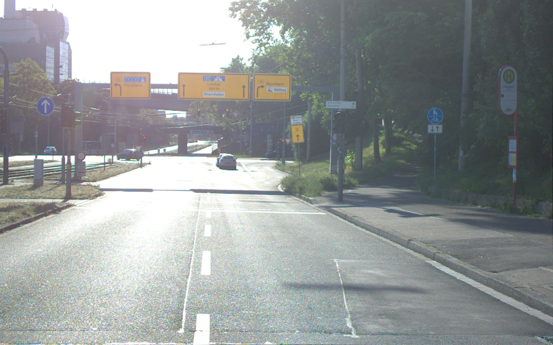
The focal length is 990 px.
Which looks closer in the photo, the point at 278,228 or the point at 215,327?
the point at 215,327

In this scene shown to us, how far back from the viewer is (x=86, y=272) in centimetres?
1236

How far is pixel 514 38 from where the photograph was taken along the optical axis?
28.1 meters

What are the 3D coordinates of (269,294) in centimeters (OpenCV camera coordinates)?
(-6, 137, 1084)

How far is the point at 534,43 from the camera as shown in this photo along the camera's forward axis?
2514cm

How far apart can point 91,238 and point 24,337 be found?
922cm

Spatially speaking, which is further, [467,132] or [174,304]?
[467,132]

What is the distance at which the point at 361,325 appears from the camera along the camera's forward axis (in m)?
8.94

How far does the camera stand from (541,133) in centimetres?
2767

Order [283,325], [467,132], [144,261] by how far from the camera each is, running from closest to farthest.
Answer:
[283,325]
[144,261]
[467,132]

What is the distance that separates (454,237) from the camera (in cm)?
1730

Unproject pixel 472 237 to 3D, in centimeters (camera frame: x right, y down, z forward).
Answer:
(344, 118, 1713)

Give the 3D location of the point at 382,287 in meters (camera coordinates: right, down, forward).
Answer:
(1.26, 1.38, 11.52)

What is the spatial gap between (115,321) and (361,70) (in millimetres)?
65477

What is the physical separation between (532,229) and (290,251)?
18.0 ft

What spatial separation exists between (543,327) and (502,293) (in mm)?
2419

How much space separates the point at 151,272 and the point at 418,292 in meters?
3.37

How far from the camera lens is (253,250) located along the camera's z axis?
51.7ft

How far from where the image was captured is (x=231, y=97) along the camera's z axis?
203 feet

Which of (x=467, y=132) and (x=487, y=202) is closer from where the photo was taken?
(x=487, y=202)

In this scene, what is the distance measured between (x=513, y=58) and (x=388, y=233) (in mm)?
11031

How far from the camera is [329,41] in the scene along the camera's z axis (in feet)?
226

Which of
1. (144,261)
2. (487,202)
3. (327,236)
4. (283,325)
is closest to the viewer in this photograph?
(283,325)
